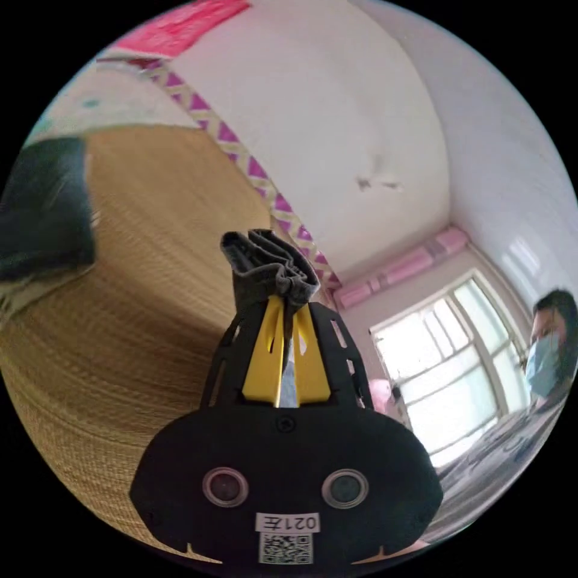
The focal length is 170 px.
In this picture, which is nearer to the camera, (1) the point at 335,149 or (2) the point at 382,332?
(1) the point at 335,149

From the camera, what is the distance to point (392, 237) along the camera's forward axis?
203.0 cm

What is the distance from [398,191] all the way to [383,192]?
0.22m

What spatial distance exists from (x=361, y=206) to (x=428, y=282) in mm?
1382

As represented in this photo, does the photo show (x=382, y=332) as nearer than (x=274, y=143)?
No

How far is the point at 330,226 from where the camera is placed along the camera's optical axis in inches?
72.60

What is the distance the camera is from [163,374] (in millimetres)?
193

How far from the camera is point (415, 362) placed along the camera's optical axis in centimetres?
168.9

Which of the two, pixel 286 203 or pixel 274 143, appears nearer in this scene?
pixel 274 143

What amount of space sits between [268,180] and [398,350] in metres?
2.43

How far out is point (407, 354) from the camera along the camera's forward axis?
179.4 cm

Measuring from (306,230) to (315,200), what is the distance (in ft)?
1.16

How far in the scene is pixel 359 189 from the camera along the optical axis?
5.016 feet

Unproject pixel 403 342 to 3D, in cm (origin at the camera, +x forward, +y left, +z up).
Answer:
(190.4, -146.5, -63.9)

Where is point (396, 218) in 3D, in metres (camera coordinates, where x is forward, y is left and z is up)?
(1.813, -1.341, 0.950)

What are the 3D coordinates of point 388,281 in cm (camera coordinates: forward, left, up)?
(214.9, -134.4, 16.6)

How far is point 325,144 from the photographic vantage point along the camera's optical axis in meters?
1.17

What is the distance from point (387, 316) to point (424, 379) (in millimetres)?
959

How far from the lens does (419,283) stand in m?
1.96

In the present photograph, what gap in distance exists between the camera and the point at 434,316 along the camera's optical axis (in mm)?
1794

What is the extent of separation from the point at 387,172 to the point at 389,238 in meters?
0.92
